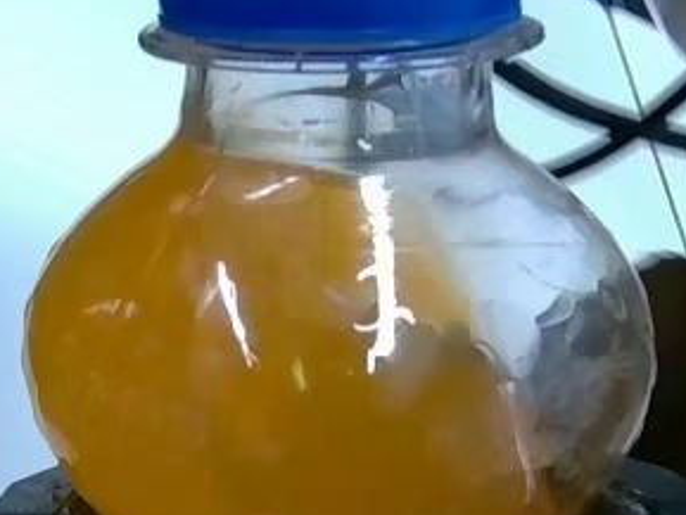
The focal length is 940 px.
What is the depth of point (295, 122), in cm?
7.3
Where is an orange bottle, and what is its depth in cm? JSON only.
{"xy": [340, 359], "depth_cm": 7.3}
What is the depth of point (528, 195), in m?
0.080
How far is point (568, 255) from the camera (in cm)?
8.0
